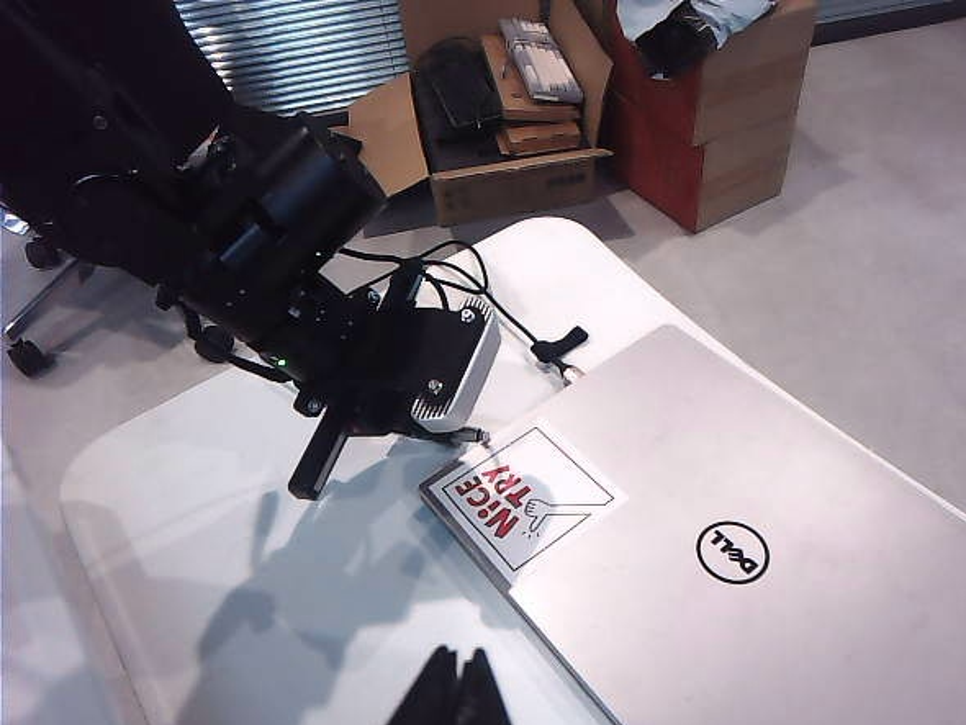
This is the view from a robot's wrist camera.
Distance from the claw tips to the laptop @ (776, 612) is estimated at 34.6 centimeters.
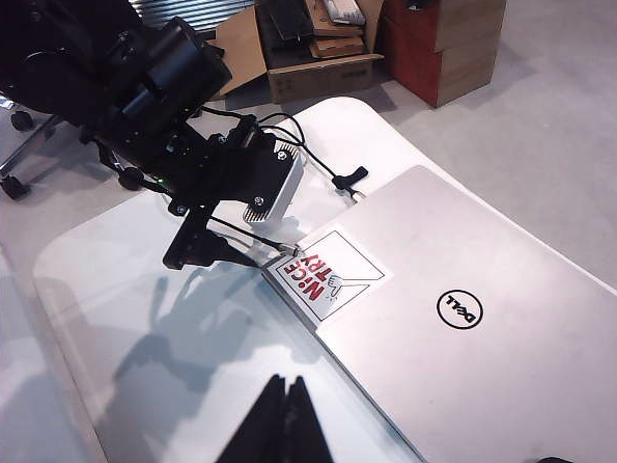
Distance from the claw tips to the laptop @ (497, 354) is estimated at 34.4 centimeters.
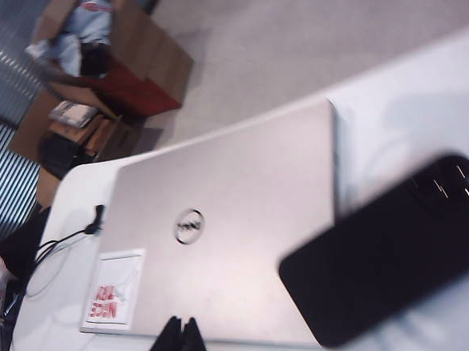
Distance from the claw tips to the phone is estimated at 21.0 centimeters.
